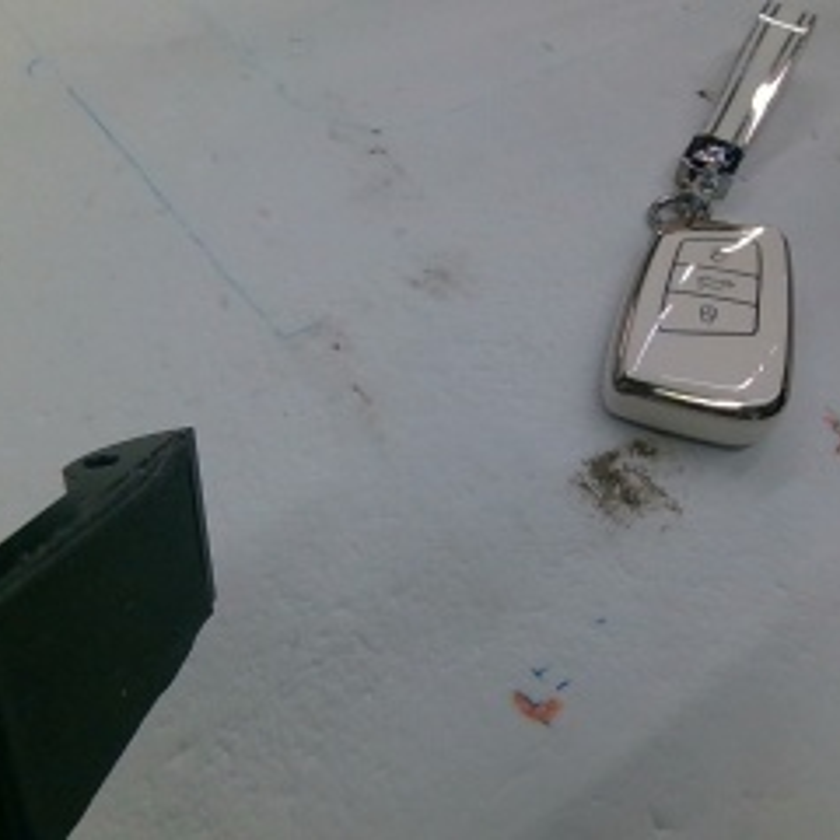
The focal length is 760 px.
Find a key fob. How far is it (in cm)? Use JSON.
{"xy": [698, 376], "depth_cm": 16.9}
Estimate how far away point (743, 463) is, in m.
0.175
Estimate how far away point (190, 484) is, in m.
0.091
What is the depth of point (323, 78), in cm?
24.7
